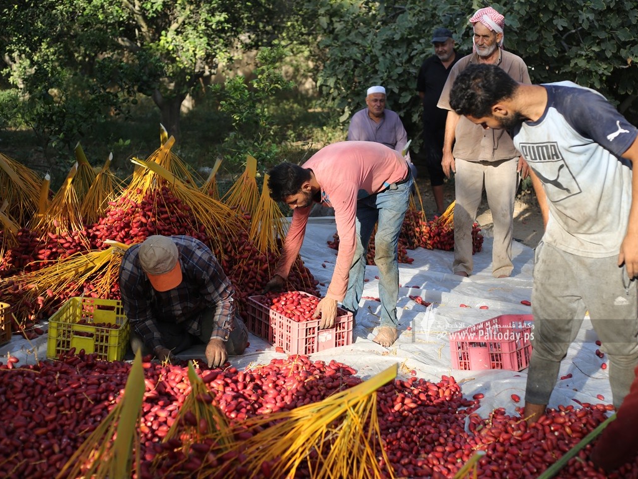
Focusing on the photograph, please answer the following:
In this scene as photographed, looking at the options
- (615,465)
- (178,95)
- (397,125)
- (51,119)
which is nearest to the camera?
(615,465)

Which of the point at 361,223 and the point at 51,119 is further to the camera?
the point at 51,119

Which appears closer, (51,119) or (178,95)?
(51,119)

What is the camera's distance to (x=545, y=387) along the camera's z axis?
2834mm

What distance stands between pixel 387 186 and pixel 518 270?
202cm

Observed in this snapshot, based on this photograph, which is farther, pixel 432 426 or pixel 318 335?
pixel 318 335

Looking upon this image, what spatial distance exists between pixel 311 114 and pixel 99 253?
879cm

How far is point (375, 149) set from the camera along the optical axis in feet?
12.4

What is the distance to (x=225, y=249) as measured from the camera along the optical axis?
175 inches

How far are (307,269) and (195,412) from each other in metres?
2.37

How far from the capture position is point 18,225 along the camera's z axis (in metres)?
4.55

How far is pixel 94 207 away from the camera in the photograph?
4.70 metres

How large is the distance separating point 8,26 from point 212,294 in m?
5.50

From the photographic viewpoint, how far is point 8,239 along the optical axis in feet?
14.4

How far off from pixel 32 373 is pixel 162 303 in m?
0.74

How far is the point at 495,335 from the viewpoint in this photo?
145 inches

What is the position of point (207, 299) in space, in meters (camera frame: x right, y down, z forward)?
(-0.57, 0.31, 3.57)

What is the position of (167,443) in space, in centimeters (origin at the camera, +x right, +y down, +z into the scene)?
(-52, 70, 238)

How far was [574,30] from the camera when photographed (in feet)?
22.4

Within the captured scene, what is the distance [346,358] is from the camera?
3.75 m

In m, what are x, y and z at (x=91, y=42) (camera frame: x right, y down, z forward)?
(-2.72, -2.35, 8.34)

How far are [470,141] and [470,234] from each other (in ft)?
2.27

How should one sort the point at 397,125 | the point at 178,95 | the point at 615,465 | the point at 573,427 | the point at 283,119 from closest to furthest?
the point at 615,465
the point at 573,427
the point at 397,125
the point at 178,95
the point at 283,119
